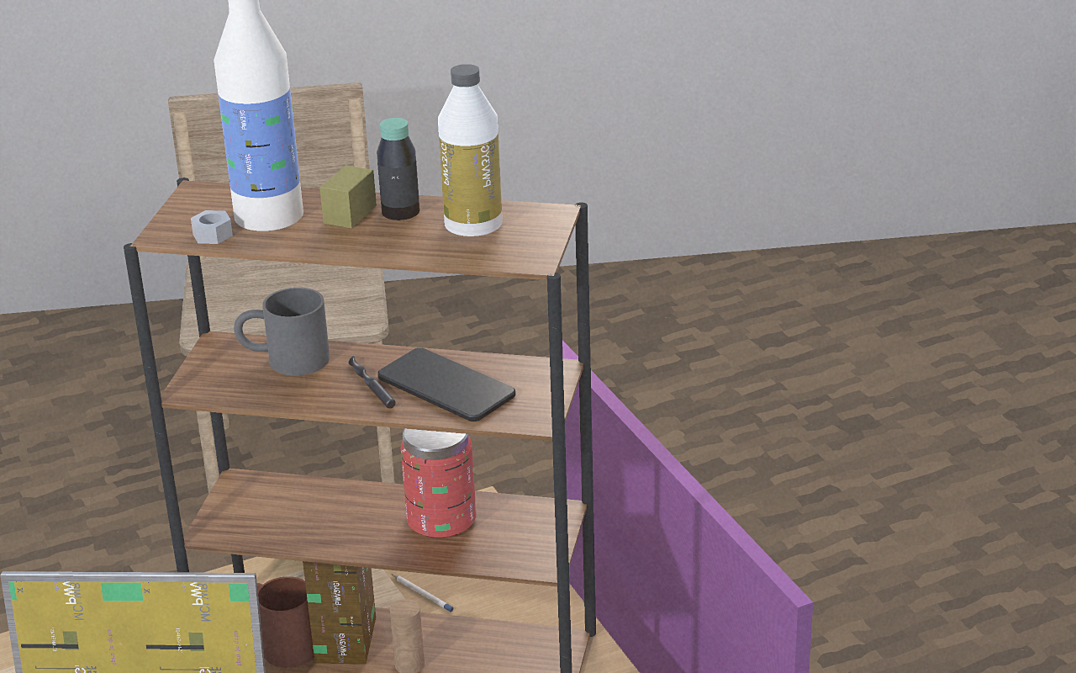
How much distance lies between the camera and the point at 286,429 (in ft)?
14.642

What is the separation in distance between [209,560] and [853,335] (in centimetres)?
173.8

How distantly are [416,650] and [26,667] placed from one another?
1.537ft

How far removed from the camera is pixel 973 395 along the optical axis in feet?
14.741

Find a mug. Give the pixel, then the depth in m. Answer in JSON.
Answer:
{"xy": [285, 622], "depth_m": 2.291}

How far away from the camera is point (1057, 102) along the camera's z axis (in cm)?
502.9

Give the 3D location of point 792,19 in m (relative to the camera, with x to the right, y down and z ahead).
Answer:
(0.654, -0.814, 4.815)

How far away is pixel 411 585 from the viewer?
2.461 m

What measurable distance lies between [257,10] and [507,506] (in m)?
0.683

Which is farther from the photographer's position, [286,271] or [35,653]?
[286,271]

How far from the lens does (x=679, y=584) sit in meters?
2.390

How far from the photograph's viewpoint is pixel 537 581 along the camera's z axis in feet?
7.025

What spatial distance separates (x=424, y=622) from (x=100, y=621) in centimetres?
41.4

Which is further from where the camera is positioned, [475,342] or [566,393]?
[475,342]

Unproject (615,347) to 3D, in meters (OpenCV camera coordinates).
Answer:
(0.197, 0.029, 4.733)

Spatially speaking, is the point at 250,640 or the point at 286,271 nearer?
the point at 250,640

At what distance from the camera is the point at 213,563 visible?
13.215ft

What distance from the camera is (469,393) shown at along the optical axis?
2098 mm
